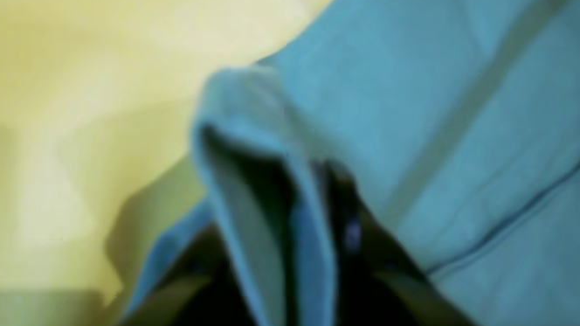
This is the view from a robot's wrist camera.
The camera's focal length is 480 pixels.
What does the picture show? A blurry close-up of folded blue material, likely cloth, with dark shadowed areas at the bottom and a pale yellow surface on the left.
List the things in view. Blue cloth-like material, pale yellow surface
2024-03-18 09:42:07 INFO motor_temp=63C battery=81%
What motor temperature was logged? 63 °C
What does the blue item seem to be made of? Fabric
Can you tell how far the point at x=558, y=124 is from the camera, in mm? I'd estimate 210 millimeters.
